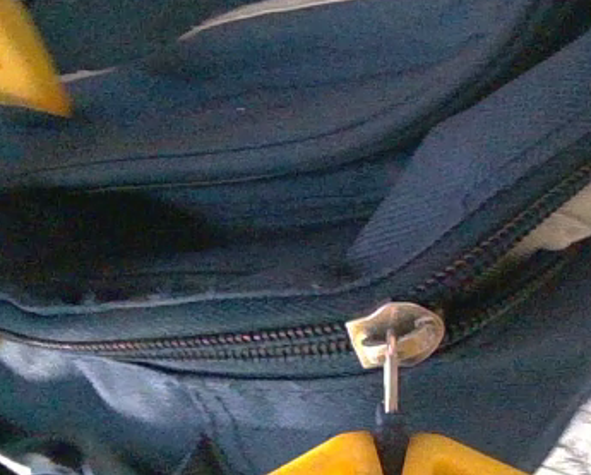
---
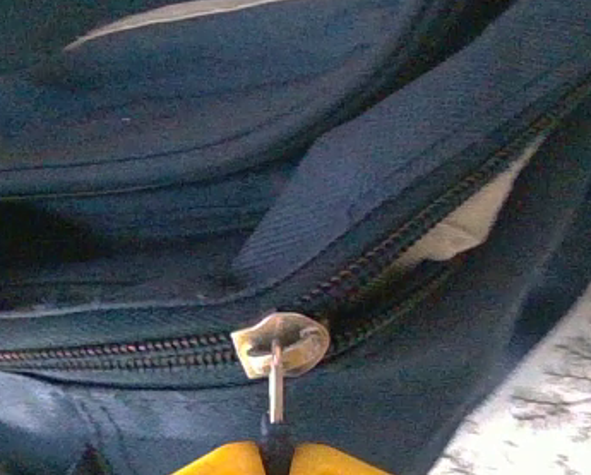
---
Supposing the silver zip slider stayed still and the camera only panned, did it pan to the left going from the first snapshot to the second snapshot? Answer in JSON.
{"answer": "no"}
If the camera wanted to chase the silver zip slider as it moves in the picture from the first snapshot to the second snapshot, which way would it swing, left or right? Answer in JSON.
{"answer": "left"}
